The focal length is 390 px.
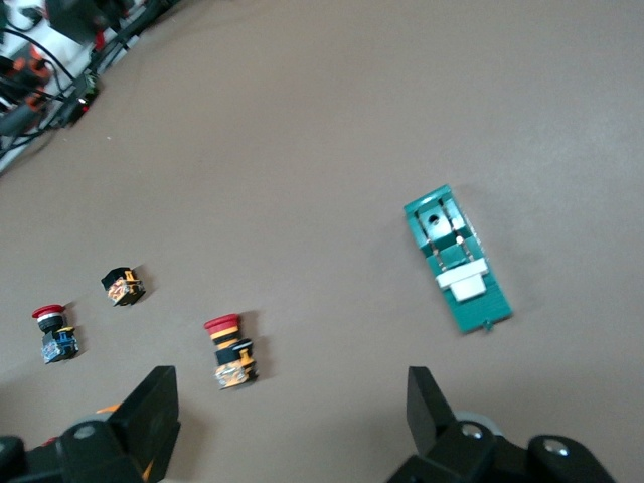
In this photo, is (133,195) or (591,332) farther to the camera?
(133,195)

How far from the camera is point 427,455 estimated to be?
0.298ft

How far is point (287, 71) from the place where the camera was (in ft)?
1.464

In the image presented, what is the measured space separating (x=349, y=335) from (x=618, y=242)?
23.8 centimetres

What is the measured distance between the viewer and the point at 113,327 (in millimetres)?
533

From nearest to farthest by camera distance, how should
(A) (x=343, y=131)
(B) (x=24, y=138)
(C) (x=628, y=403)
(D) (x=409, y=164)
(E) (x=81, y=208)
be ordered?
(C) (x=628, y=403)
(D) (x=409, y=164)
(A) (x=343, y=131)
(E) (x=81, y=208)
(B) (x=24, y=138)

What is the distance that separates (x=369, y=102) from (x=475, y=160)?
12.4 centimetres

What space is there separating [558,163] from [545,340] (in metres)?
0.146

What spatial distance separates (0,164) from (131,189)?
0.355 m

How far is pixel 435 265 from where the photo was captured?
0.326m

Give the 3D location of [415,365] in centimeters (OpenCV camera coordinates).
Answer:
(8.2, 10.9, 35.6)

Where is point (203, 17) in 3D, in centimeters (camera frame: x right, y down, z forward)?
(-16.0, -30.2, 51.1)

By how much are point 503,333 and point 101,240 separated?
0.534m

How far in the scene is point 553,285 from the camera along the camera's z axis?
314 millimetres

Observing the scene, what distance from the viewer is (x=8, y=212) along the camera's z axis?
0.671 m

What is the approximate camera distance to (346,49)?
41.5 centimetres

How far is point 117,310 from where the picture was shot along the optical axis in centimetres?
53.2

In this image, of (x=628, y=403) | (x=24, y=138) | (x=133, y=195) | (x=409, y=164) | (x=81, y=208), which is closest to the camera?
(x=628, y=403)

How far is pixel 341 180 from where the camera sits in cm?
40.4

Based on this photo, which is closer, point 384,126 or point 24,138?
point 384,126

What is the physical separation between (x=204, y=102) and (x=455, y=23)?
1.010 ft

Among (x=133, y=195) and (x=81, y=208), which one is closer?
(x=133, y=195)

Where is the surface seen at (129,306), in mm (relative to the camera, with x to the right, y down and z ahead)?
(-264, 82, 523)
